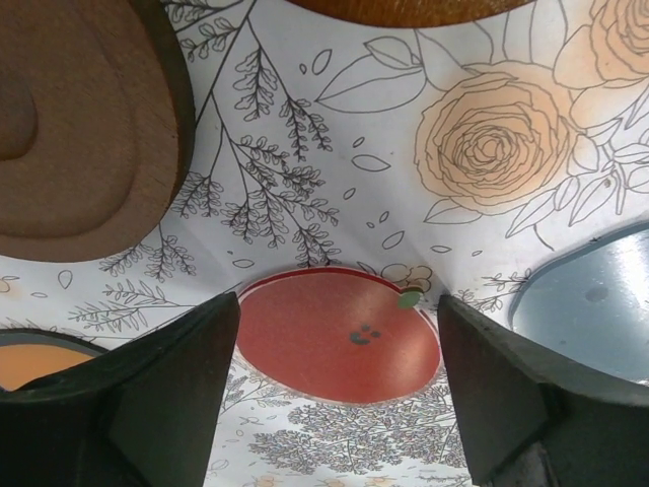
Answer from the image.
What's the camera's distance to pixel (248, 78)?
1) 10.3 centimetres 2) 4.7 centimetres 3) 22.5 centimetres 4) 2.2 centimetres
-> 1
What is the true 3D distance from pixel (450, 315) to pixel (130, 72)?
1) 10.6 centimetres 2) 5.5 centimetres 3) 2.8 centimetres
-> 1
Straight-line distance, pixel (262, 191) to pixel (29, 130)?
1) 4.1 centimetres 2) 5.9 centimetres
-> 2
How far does the camera sit from pixel (429, 46)?
1) 37.8 centimetres 2) 18.8 centimetres 3) 9.3 centimetres
-> 3
Between pixel (450, 315) and pixel (29, 130), which is at greater depth?
1) pixel (29, 130) 2) pixel (450, 315)
-> 2
the depth at pixel (130, 72)?
1) 19.1 centimetres 2) 9.5 centimetres
-> 2
